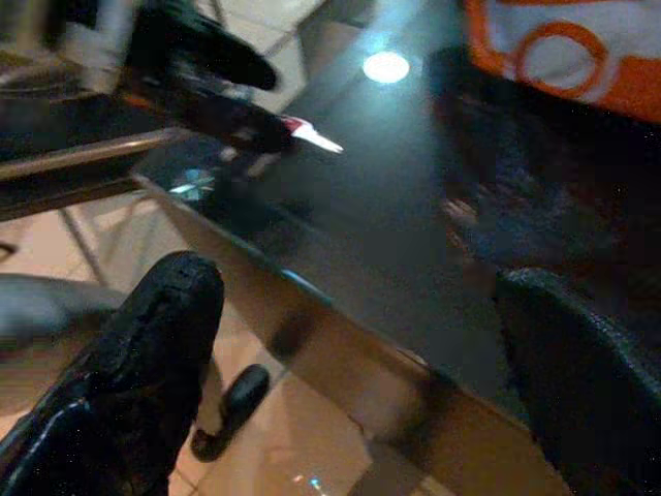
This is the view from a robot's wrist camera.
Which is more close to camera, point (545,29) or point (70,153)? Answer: Point (545,29).
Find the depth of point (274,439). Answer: 756 millimetres.
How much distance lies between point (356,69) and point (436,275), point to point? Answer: 205 millimetres.
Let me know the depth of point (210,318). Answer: 90 millimetres.
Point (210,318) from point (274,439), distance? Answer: 752 millimetres.
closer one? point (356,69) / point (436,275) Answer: Point (436,275).
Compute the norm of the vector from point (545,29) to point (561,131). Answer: 70 millimetres.
